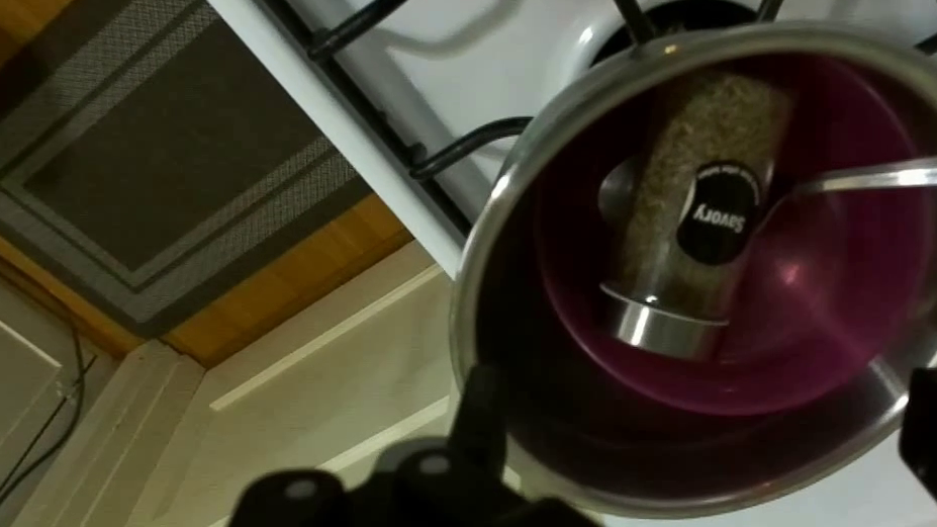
Suppose someone pokes the spice jar labelled Savory so it slides right in the picture; does it go toward the centre or away from the centre of the frame?
Away from the centre.

Pushing it away from the image centre, which direction does the spice jar labelled Savory go: left or right?
Right.

